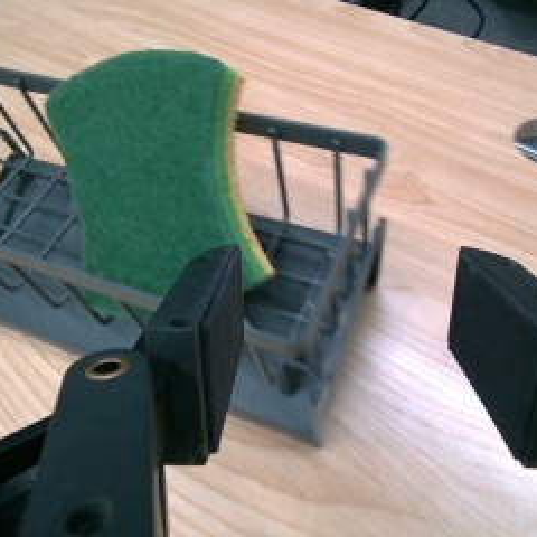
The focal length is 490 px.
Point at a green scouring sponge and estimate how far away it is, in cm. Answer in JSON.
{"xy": [142, 112], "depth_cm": 17.9}
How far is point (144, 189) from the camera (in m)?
0.182
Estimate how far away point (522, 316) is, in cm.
7.8
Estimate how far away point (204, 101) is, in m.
0.175
